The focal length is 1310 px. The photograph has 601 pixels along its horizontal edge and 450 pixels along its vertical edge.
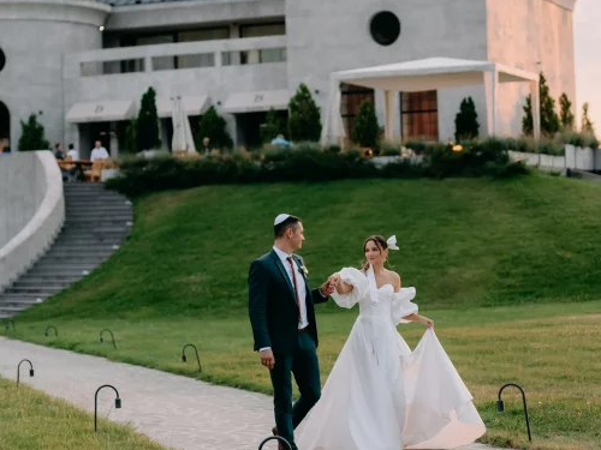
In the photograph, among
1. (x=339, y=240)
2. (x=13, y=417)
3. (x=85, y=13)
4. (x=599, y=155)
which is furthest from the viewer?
(x=85, y=13)

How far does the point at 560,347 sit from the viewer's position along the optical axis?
61.9ft

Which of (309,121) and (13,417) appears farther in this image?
(309,121)

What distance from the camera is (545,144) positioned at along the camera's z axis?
3907cm

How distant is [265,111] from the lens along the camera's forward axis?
158ft

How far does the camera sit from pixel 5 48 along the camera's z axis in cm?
4984

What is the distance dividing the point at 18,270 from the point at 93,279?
93.4 inches

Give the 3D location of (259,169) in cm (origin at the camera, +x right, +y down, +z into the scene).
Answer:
(-124, -165, 3905)

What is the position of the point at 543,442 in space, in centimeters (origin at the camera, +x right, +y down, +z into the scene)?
(218, 195, 1181)

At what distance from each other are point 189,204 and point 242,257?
17.6 feet

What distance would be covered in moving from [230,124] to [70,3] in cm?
828

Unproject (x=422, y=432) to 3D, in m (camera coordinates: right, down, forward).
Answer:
(1.06, 1.80, 11.44)

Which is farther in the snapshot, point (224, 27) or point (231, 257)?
point (224, 27)

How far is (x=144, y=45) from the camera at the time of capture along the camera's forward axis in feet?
176

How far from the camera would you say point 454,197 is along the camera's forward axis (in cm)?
3500

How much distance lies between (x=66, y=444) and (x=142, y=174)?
28563 mm

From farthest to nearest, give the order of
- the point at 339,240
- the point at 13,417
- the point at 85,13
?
the point at 85,13 > the point at 339,240 > the point at 13,417

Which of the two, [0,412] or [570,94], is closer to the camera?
[0,412]

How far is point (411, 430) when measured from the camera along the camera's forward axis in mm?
11532

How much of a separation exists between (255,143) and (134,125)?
4778mm

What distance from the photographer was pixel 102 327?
28.2 m

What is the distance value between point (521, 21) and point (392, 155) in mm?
11825

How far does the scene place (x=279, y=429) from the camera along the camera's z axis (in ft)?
37.3
